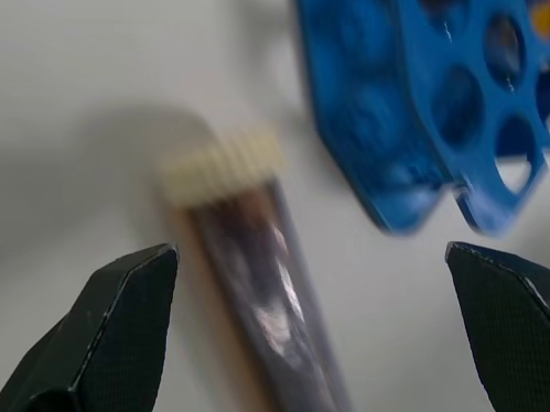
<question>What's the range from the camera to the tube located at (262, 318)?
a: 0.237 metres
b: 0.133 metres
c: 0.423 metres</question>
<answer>b</answer>
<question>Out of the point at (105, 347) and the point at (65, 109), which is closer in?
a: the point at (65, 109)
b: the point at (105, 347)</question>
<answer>b</answer>
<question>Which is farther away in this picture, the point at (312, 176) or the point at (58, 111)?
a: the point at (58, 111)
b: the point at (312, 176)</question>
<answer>b</answer>
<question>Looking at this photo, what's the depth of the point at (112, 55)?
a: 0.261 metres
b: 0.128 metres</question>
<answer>b</answer>
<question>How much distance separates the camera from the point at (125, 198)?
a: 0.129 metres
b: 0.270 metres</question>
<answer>a</answer>
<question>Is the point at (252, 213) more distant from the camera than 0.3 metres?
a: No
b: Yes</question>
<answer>a</answer>
